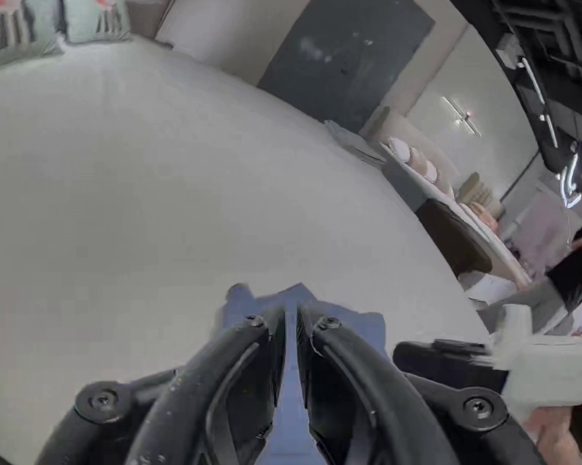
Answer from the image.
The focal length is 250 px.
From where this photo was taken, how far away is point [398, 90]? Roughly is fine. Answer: 2.62m
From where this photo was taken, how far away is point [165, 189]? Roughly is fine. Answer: 0.31m
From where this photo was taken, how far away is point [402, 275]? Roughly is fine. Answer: 0.51m
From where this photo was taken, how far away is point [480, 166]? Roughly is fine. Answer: 3.53m
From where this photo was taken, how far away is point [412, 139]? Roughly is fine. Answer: 2.85m
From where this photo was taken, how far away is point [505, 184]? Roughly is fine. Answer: 3.91m
